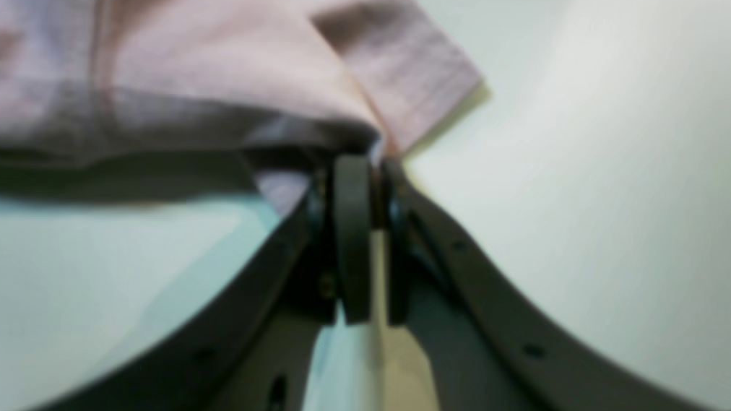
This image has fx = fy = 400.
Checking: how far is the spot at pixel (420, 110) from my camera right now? 5.3 inches
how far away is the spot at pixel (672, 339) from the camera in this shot 5.6 inches
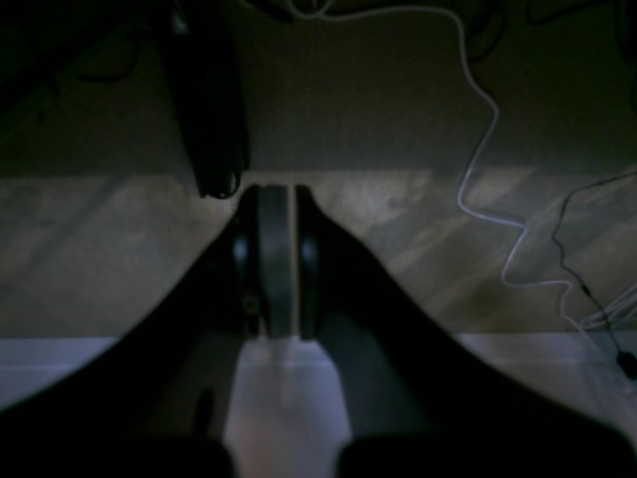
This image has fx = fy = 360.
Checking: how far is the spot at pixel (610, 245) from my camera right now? 38.7 inches
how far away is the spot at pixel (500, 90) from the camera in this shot 26.1 inches
